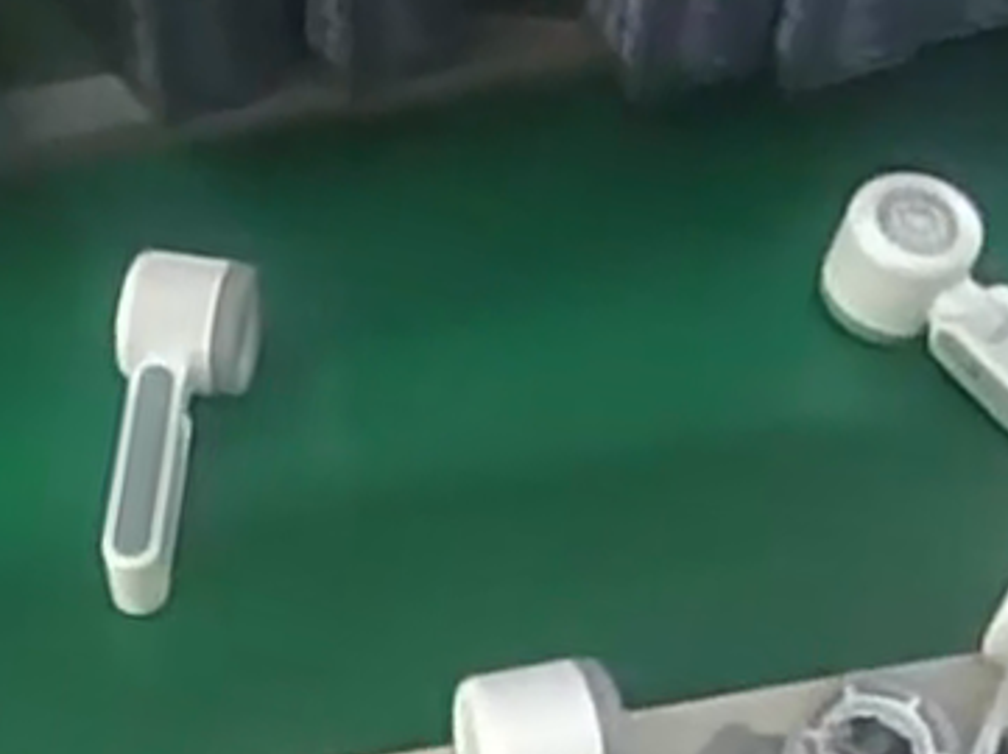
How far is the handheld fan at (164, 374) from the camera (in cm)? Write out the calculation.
Edge pixels: (171, 252), (147, 619)
Real size ≈ 15.4 cm
Apparent size = √((171 − 147)² + (619 − 252)²) = 368 px
Focal length ≈ 2040 px
Distance from the camera = focal length × real size ÷ apparent size = 2040 × 15.4 ÷ 368 = 85.4 cm
